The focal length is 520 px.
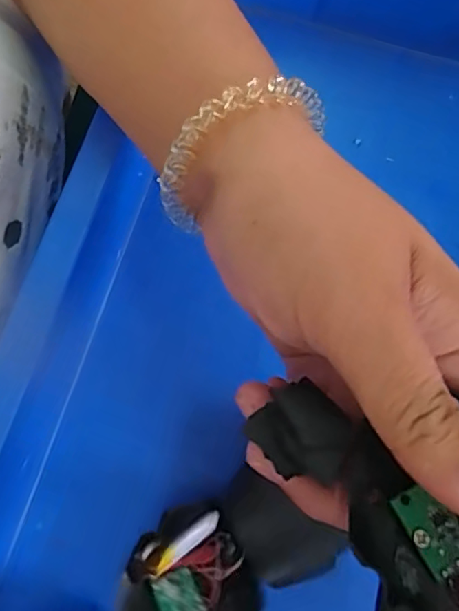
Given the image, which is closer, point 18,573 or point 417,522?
point 417,522

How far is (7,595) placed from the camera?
0.883 ft

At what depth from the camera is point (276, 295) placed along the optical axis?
13.1 centimetres

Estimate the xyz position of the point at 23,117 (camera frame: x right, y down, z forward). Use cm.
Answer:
(-8.8, -8.0, 20.3)

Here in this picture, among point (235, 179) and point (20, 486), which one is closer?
point (235, 179)

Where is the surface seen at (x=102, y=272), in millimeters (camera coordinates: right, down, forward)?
(-70, -21, 287)

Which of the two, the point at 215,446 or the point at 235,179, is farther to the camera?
the point at 215,446

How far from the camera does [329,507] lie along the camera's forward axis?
0.150 m

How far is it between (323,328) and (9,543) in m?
0.224

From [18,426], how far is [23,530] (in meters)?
0.046

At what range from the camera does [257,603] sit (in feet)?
0.868

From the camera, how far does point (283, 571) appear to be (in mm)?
264

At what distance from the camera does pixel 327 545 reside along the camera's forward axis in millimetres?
263

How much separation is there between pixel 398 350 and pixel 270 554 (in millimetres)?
170

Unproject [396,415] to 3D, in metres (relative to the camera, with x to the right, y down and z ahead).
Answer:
(0.036, 0.021, 0.124)

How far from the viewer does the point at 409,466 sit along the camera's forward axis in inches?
4.98

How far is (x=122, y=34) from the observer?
17.2 cm

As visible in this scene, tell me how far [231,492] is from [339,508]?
0.424 feet

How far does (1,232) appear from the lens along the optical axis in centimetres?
21.0

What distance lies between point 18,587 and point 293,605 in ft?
0.427

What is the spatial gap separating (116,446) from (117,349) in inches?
1.81
